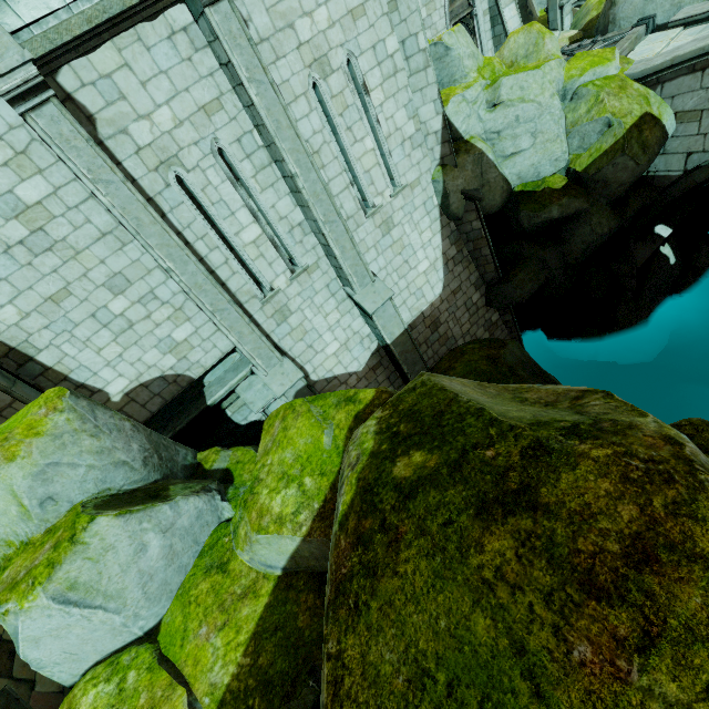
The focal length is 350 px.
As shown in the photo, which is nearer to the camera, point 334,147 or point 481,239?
point 334,147

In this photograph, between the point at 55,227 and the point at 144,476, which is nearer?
the point at 144,476

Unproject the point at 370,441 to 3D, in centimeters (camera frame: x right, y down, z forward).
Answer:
(15, 81, 329)

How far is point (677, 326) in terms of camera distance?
13.4m

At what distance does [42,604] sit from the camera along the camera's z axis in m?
3.86

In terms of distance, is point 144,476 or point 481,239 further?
point 481,239

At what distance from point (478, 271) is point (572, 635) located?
445 inches

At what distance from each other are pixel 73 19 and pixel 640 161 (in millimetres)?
11461

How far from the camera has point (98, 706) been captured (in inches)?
151

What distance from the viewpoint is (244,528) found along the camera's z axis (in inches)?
182

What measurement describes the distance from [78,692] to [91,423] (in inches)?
122

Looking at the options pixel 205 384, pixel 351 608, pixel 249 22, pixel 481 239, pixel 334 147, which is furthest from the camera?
pixel 481 239

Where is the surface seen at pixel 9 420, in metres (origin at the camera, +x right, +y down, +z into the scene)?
(-5.28, 1.01, 5.42)

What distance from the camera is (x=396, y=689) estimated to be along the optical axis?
1881mm

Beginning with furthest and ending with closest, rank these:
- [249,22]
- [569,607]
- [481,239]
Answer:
1. [481,239]
2. [249,22]
3. [569,607]

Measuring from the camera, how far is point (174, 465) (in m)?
6.08

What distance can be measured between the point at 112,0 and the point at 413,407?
23.7ft

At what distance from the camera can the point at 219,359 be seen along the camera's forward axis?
9.88m

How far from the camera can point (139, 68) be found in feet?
18.8

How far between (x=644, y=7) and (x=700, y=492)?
52.9 ft

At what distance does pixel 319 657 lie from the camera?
3572 mm

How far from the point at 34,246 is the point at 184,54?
4363mm

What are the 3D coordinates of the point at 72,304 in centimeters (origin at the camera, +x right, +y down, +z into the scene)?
(-573, -102, 720)
